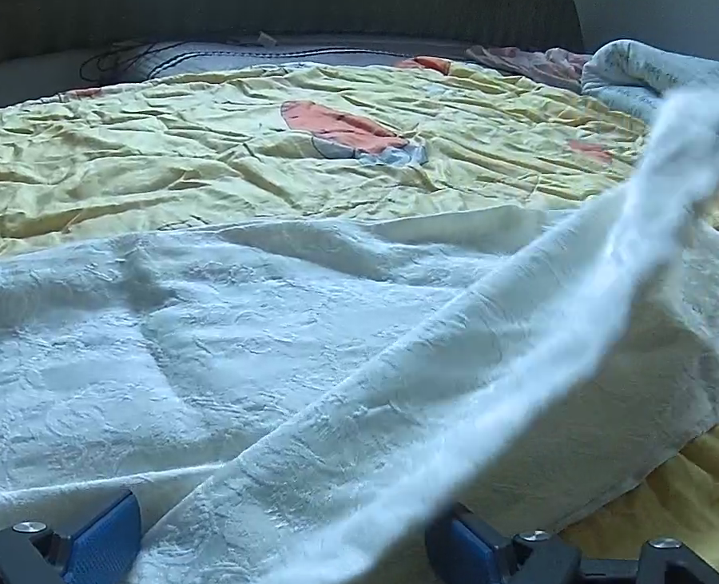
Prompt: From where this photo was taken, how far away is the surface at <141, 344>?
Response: Around 20.1 centimeters.

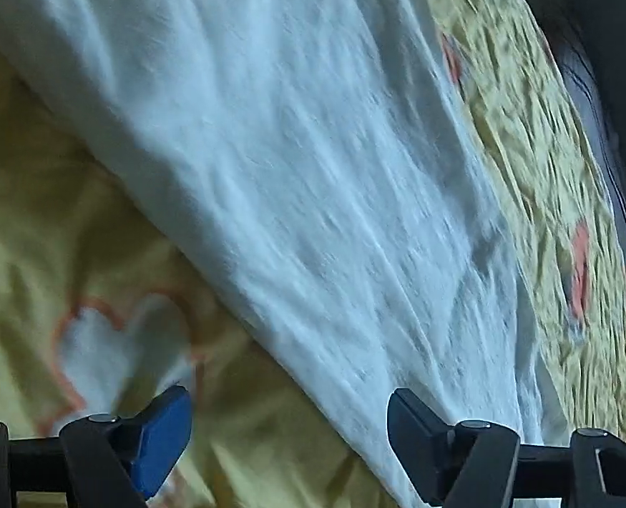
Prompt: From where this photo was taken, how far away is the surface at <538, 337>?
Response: Around 37.6 centimeters.

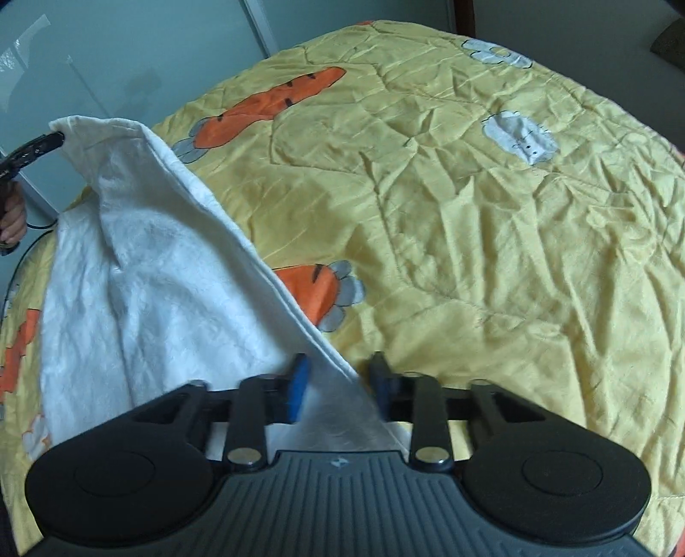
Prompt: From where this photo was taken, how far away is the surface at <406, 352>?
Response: Around 15.6 centimeters.

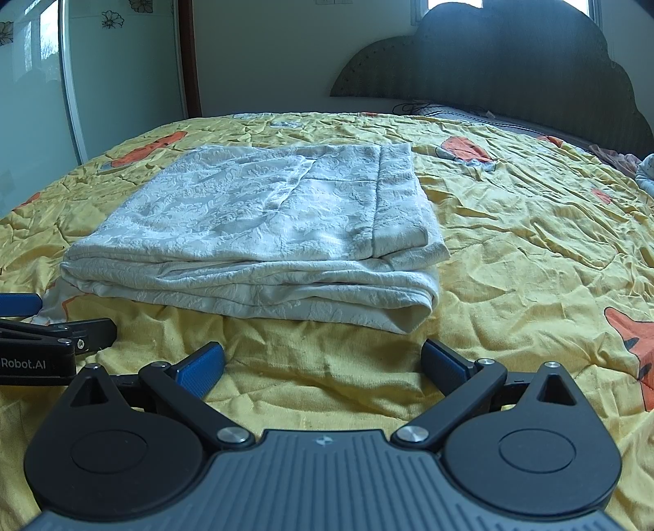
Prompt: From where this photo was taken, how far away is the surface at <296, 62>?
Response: Around 123.1 centimeters.

